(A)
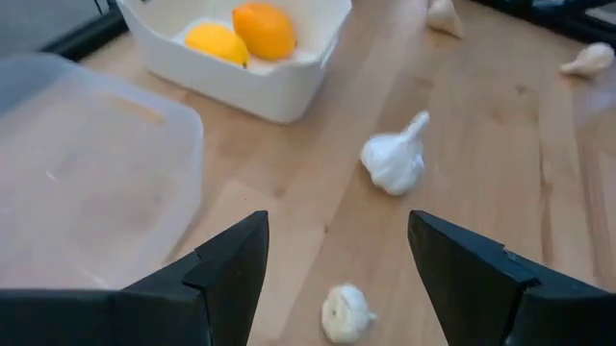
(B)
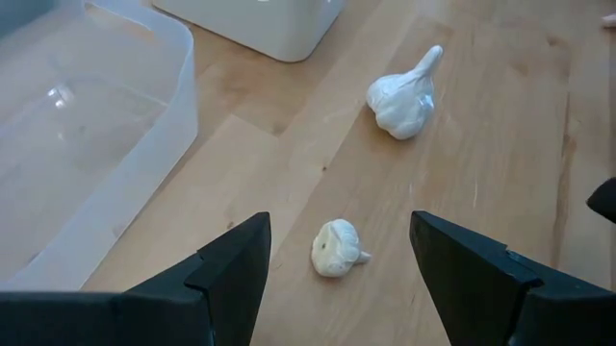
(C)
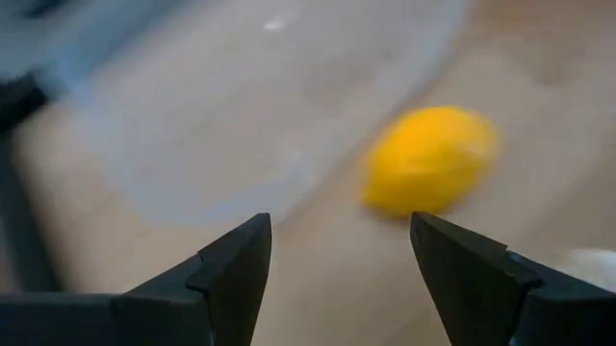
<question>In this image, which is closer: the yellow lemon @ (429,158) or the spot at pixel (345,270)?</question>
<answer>The yellow lemon @ (429,158).</answer>
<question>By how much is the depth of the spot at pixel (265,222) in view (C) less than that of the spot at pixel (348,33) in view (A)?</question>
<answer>335 mm.</answer>
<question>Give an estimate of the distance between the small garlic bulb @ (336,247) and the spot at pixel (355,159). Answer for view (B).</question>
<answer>90 mm.</answer>
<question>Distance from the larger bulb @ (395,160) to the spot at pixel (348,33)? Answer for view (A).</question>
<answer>249 mm.</answer>
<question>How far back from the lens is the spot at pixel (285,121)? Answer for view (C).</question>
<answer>210 mm.</answer>
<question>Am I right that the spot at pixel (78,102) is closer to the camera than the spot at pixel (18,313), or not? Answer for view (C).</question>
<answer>No.</answer>
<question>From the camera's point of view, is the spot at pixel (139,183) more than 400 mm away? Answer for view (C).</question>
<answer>No.</answer>
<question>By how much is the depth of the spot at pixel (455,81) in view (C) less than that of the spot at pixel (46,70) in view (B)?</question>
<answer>59 mm.</answer>
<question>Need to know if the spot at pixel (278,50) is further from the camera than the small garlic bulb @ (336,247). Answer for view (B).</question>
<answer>Yes.</answer>
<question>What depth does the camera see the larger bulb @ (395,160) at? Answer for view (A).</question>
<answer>265 mm.</answer>
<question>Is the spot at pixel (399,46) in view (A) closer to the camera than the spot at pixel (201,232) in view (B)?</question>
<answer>No.</answer>
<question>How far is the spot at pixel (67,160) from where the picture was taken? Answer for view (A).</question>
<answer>255 mm.</answer>
